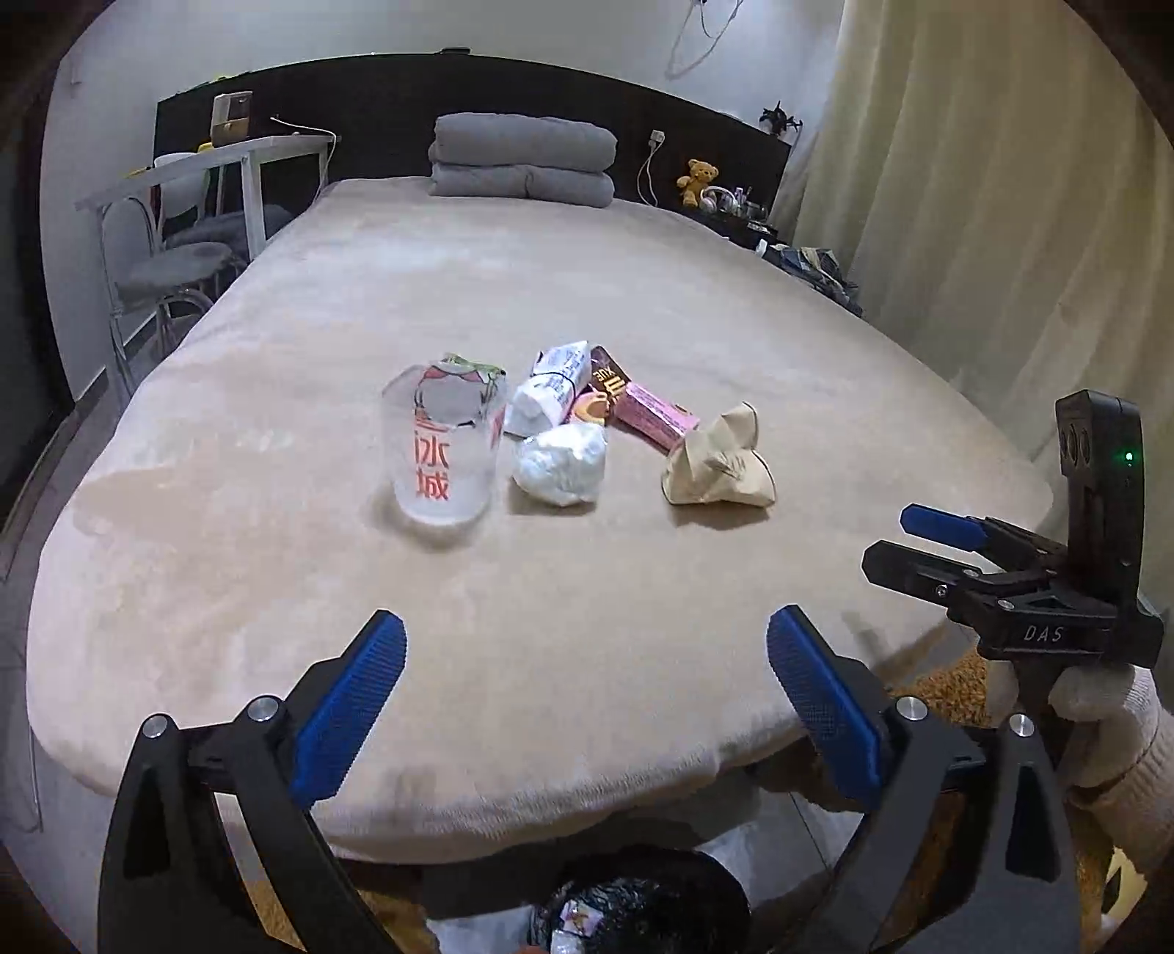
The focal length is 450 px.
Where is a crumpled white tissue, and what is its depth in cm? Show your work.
Position in the image: (560, 465)
Endpoints: (514, 458), (605, 468)
Span in pixels = √((605 - 514)² + (468 - 458)²) = 92 px
True span ≈ 5.3 cm
Distance from the camera = focal length · true span / span in pixels = 450 · 5.3 / 92 = 25.9 cm
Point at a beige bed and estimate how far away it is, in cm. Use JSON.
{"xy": [661, 309], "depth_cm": 58.3}
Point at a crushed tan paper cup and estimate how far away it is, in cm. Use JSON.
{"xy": [720, 463], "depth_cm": 28.5}
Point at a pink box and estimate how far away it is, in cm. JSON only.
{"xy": [655, 417], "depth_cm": 34.4}
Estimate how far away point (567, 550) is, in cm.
25.8
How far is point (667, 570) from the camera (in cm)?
26.7
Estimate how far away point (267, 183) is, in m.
1.137
